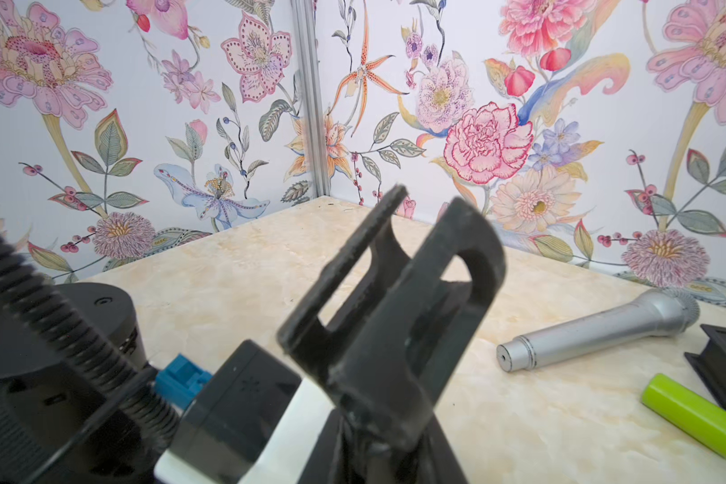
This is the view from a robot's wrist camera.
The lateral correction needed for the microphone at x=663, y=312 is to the right.
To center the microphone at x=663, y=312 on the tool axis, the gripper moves 30.9 centimeters to the right and 11.0 centimeters down.
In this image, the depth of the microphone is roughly 33.0 centimeters.
